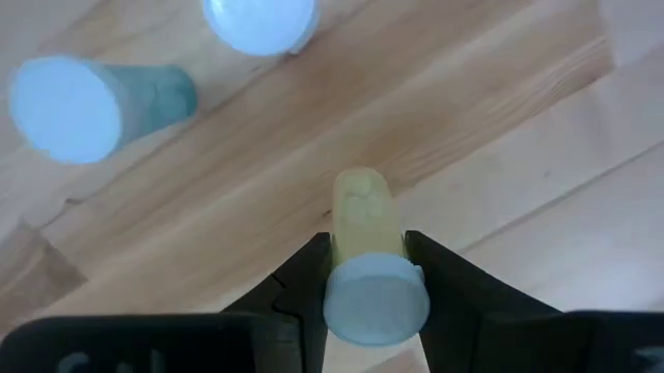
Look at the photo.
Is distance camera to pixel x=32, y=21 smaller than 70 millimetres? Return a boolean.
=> false
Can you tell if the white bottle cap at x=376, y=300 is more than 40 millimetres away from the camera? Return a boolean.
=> true
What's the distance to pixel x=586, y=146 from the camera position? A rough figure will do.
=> 161 millimetres
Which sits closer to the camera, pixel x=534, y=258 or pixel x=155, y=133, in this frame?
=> pixel x=155, y=133
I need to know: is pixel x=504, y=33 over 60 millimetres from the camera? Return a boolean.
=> true
